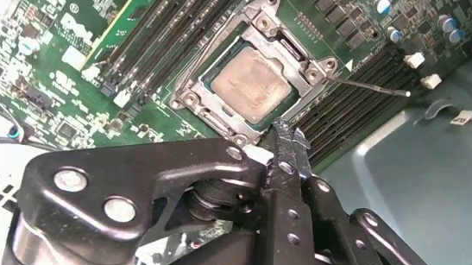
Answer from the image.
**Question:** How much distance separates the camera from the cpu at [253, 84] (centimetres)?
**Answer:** roughly 22.6 centimetres

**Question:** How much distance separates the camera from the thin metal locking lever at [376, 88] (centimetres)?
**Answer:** roughly 22.9 centimetres

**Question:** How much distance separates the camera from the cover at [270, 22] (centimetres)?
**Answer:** roughly 20.8 centimetres

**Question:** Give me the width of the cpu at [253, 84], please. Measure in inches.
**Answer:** roughly 1.7 inches

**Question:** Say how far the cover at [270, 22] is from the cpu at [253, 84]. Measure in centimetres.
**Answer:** roughly 4.0 centimetres

